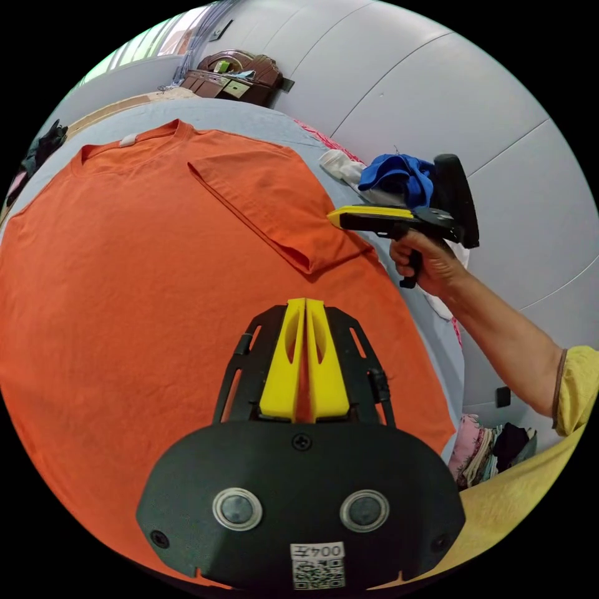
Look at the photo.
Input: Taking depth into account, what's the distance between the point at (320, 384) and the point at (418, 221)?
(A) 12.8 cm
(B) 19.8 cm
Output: B
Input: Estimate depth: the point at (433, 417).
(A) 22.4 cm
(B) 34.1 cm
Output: A
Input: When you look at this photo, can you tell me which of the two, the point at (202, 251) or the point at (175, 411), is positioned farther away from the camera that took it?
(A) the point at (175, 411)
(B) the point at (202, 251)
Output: B
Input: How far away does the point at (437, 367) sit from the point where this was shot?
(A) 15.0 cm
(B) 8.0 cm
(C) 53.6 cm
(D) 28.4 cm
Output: D
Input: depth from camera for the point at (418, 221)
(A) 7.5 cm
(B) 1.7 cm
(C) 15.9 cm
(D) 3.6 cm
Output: C
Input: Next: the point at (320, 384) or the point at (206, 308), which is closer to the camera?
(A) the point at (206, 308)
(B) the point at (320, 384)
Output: B
